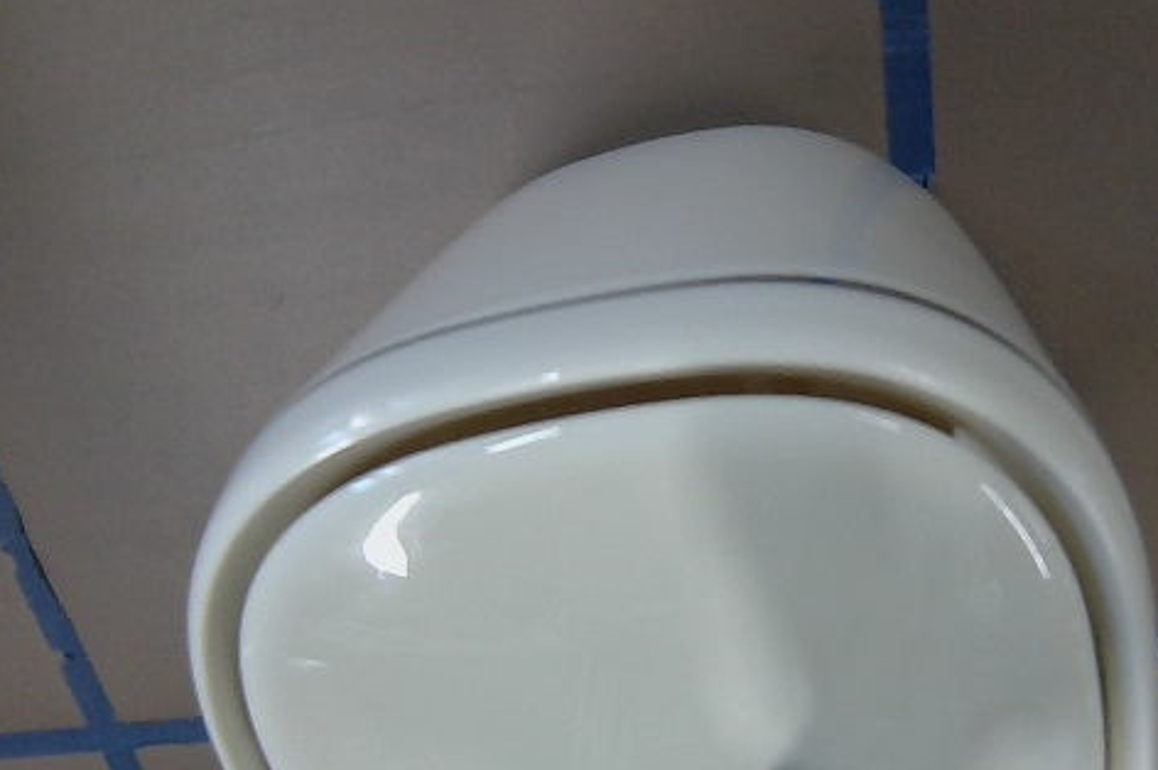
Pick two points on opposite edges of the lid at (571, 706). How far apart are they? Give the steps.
True span ≈ 10.9 cm
Edge pixels: (256, 734), (1094, 661)
Apparent span = sqrt((1094 - 256)^2 + (734 - 661)^2) = 841 px
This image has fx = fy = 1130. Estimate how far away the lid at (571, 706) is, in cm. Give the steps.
Depth = focal length * true span / apparent span = 1130 * 10.9 / 841 = 14.6 cm
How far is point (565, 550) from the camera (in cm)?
13.4
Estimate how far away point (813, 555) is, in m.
0.13
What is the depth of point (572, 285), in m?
0.14
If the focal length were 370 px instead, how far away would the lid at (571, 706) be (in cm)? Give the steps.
Depth = focal length * true span / apparent span = 370 * 10.9 / 841 = 4.8 cm
